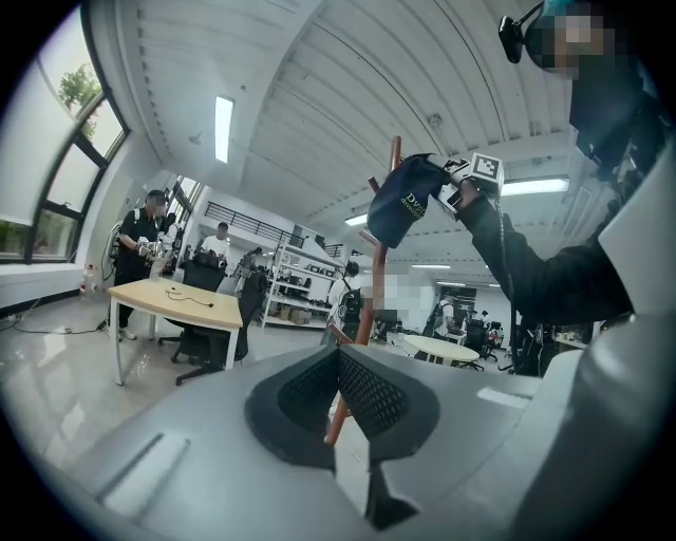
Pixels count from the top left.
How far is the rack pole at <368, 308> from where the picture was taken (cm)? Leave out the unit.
39.3
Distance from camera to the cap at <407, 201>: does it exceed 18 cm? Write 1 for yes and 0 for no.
1
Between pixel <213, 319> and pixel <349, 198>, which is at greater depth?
pixel <349, 198>
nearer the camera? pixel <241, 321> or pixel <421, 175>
pixel <421, 175>
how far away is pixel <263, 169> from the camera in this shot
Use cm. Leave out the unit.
245.3
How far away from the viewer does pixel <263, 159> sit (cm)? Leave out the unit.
214.9
